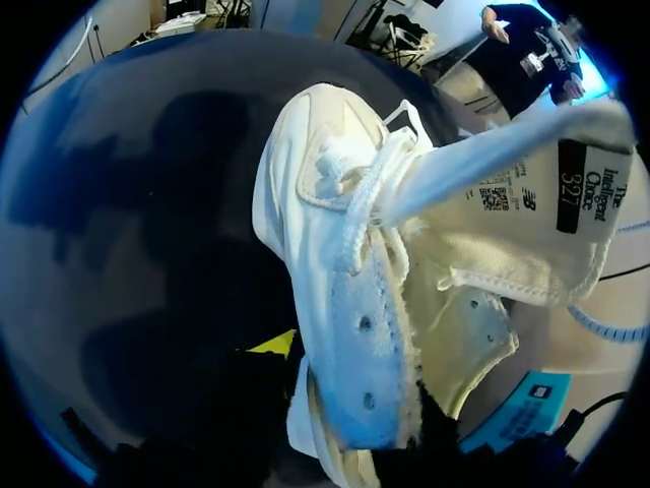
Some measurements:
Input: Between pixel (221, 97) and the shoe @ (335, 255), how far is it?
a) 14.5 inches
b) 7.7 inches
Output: b) 7.7 inches
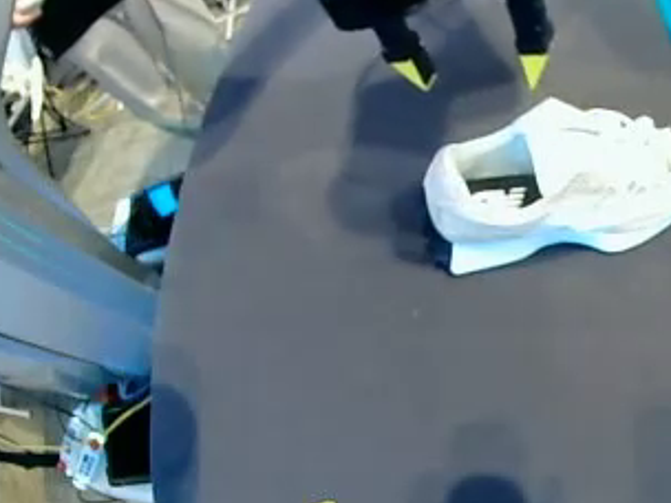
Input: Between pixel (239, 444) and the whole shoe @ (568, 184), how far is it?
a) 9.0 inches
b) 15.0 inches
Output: b) 15.0 inches
